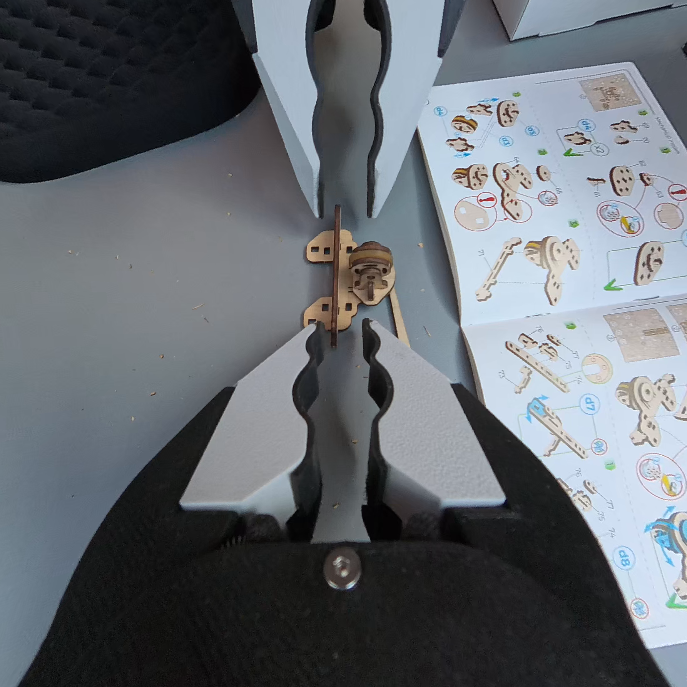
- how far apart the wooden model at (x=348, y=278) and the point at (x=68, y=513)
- 17.8 cm.
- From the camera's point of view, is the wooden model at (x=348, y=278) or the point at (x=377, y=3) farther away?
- The wooden model at (x=348, y=278).
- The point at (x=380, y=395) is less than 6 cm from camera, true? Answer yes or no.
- No.
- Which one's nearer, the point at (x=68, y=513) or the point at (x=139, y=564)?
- The point at (x=139, y=564).
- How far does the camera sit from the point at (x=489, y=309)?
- 16.2 cm.
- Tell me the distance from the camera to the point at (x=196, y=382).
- 16.1 cm.
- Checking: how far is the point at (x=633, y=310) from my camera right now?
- 16.1 cm.
